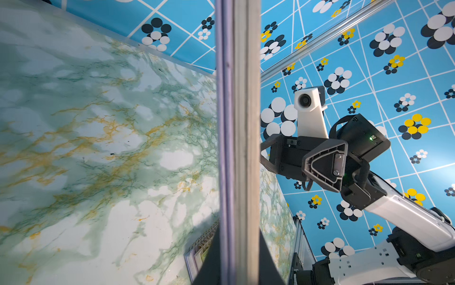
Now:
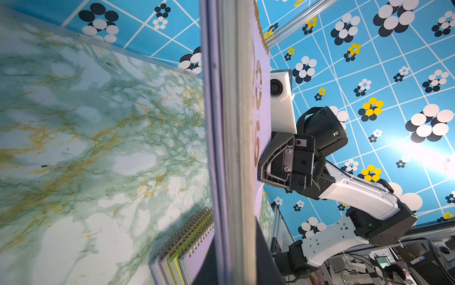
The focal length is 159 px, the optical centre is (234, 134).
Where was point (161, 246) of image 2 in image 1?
[194, 240]
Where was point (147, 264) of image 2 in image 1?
[183, 255]
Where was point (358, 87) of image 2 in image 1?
[400, 102]
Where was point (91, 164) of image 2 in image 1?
[144, 156]
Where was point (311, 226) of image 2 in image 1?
[336, 248]
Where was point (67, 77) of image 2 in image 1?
[131, 80]
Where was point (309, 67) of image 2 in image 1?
[343, 78]
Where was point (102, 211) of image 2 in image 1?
[150, 199]
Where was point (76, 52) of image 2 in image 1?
[138, 59]
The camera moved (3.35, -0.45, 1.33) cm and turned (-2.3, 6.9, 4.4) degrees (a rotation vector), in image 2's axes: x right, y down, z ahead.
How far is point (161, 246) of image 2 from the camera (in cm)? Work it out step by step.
In image 1: (194, 240)
Lens distortion: small, but non-square pixels can throw off triangulation
Estimated depth ≈ 28.2 cm
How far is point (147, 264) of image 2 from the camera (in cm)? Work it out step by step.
In image 1: (183, 255)
Lens distortion: small, but non-square pixels can throw off triangulation
Estimated depth ≈ 25.4 cm
